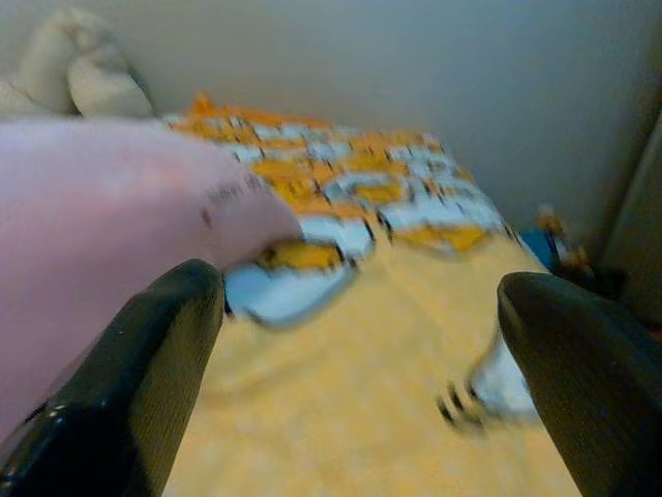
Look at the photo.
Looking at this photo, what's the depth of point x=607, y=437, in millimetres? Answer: 66 mm
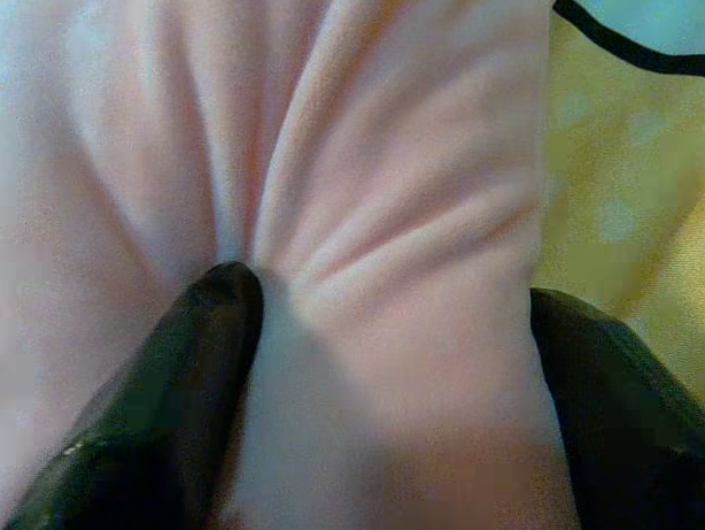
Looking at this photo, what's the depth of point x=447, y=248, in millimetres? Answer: 84 mm
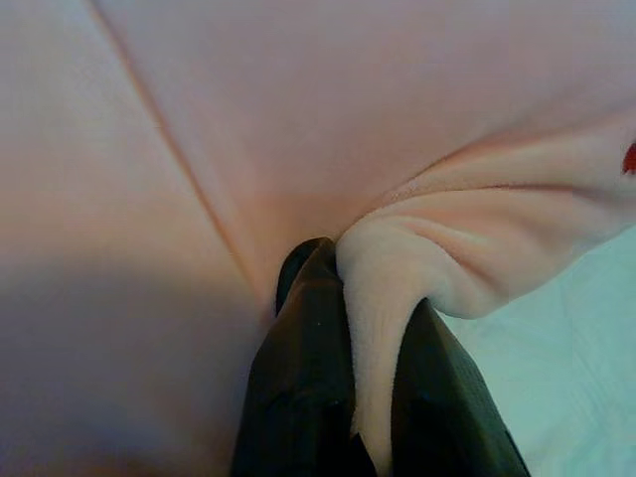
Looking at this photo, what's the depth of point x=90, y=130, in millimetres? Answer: 76 mm
